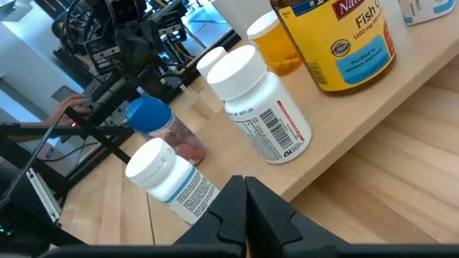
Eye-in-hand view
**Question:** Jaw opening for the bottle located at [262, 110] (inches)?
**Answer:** Something like 1.9 in.

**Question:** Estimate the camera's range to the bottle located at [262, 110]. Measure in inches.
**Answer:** The depth is 8.3 in.

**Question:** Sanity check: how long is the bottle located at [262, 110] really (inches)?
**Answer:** Estimated 4.0 in.

